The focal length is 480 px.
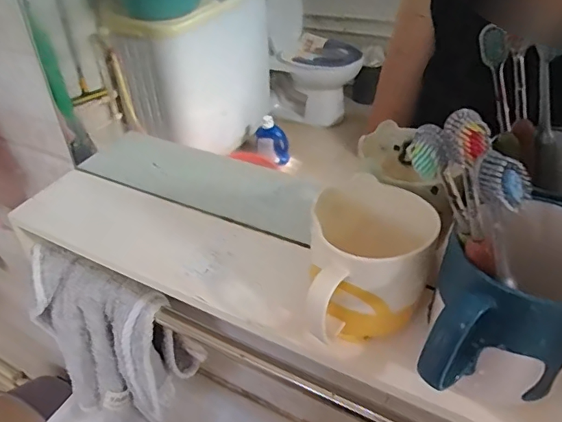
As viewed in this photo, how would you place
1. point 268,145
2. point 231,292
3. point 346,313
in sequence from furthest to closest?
1. point 268,145
2. point 231,292
3. point 346,313

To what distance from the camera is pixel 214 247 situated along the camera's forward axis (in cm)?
42.6

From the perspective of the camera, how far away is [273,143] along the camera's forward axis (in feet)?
8.378

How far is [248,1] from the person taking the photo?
2.247 metres

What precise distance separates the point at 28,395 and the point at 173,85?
166.1 cm

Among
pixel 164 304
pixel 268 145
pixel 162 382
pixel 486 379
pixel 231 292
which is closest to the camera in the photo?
pixel 486 379

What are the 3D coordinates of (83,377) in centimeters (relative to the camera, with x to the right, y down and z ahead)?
(-24.2, 20.3, 56.7)

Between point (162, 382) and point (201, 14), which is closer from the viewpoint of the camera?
point (162, 382)

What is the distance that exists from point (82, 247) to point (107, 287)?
2.24 inches

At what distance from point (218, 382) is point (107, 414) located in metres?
0.165

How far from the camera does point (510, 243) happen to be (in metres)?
0.316

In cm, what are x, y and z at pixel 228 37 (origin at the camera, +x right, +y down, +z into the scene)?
(-25.0, -80.8, 227.5)

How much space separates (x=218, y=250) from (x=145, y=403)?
228 millimetres

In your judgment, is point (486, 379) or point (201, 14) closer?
point (486, 379)

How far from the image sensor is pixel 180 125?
7.748 feet

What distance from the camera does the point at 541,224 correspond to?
12.16 inches

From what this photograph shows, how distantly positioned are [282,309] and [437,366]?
0.126m

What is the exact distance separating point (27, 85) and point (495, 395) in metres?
0.525

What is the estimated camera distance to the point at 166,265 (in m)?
0.410

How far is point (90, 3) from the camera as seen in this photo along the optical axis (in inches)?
76.07

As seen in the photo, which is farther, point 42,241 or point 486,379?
point 42,241

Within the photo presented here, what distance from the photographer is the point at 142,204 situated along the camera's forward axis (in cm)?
48.1

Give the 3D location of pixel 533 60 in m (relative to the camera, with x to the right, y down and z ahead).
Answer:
(0.165, -0.099, 0.340)
